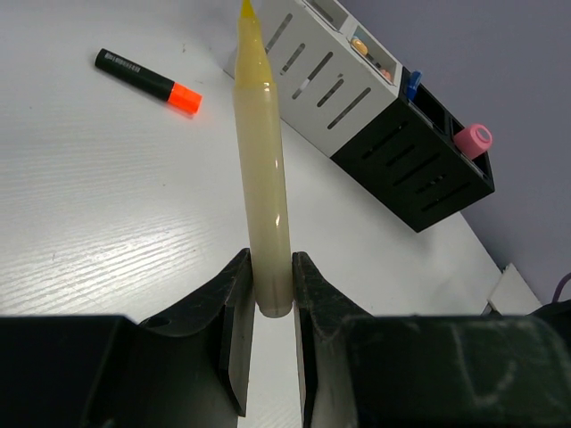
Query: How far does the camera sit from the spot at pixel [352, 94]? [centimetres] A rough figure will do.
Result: About 43 cm
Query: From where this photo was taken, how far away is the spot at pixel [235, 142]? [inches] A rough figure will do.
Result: About 16 in
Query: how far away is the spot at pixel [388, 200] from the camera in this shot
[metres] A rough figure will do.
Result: About 0.52 m
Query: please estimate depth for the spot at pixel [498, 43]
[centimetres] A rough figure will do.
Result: About 64 cm
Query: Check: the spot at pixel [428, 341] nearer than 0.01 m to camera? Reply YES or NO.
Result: NO
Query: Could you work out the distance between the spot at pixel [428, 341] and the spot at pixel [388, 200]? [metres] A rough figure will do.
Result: About 0.51 m
